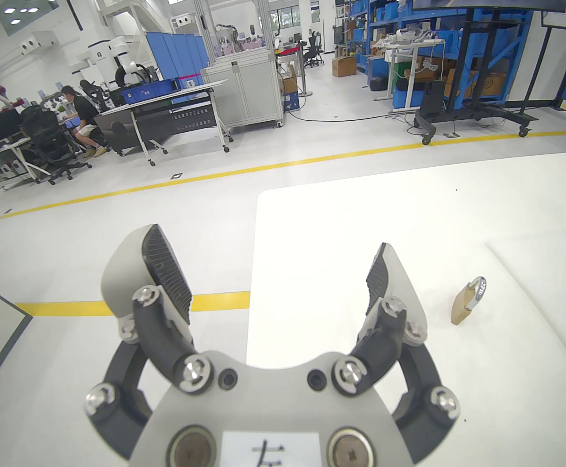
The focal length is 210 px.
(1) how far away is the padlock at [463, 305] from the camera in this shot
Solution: 0.24 metres
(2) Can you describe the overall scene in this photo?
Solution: A two-fingered gripper reaches over a white tabletop in a bright workshop or lab, with a small padlock lying to the right. Behind it are desks, storage shelves and equipment on a pale floor marked with lines. A person is sitting at a desk on the far left.
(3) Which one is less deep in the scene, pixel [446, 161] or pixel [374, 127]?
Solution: pixel [446, 161]
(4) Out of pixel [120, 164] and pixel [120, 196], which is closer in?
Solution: pixel [120, 196]
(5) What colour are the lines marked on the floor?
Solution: Yellow
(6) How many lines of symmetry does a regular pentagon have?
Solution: A regular pentagon has five lines of symmetry.
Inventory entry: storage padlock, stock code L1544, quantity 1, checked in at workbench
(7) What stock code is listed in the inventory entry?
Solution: L1544
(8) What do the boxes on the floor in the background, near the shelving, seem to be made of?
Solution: The brown boxes seem to be made of cardboard.
